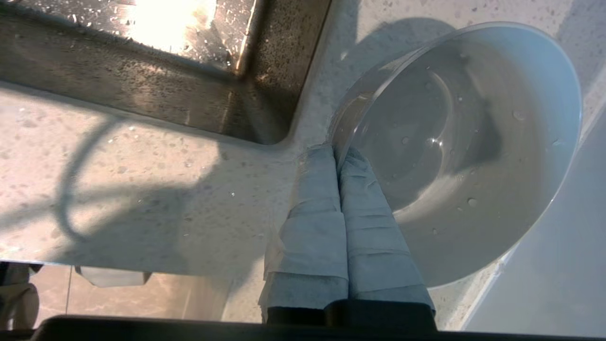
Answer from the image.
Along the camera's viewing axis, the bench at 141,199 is 18.7 cm out.
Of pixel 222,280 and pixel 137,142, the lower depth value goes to pixel 137,142.
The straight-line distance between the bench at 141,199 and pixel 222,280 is 8.4 cm.
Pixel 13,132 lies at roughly 15.8 cm from the camera.
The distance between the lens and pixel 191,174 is 19.1 cm.
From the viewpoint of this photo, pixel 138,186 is 18.4 cm away.
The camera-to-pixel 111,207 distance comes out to 18.4 cm.
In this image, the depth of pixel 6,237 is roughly 17.4 cm.
